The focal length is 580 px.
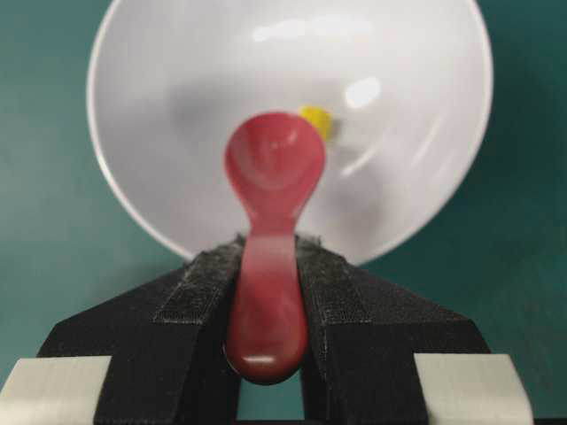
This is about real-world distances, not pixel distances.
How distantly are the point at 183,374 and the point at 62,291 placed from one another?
20.8 cm

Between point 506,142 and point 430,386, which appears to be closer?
point 430,386

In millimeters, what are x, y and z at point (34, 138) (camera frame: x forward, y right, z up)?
(281, -120, 40)

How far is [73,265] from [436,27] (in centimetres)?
19.2

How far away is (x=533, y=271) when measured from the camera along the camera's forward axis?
250 mm

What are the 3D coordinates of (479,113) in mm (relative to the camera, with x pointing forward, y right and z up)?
(197, 68, 37)

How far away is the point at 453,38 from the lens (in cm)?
21.6

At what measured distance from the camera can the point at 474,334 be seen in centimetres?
8.6

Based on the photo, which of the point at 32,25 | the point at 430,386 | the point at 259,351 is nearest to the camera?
the point at 430,386

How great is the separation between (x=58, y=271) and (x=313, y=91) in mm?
146

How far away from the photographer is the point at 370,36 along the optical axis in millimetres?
249

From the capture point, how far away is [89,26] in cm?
28.2

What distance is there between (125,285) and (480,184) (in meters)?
0.169

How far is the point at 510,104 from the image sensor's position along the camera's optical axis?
257mm

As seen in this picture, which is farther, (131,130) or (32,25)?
(32,25)

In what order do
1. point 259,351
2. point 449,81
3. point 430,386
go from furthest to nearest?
point 449,81 > point 259,351 > point 430,386

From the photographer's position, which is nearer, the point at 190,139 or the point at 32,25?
the point at 190,139

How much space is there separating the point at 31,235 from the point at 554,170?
0.243 meters

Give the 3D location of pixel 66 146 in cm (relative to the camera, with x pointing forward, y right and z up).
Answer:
(27.9, -10.3, 3.6)

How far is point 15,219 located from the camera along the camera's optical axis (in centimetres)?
27.9

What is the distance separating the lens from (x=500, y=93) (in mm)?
258

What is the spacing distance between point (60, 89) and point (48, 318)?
0.363 feet

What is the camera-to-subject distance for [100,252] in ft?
0.894
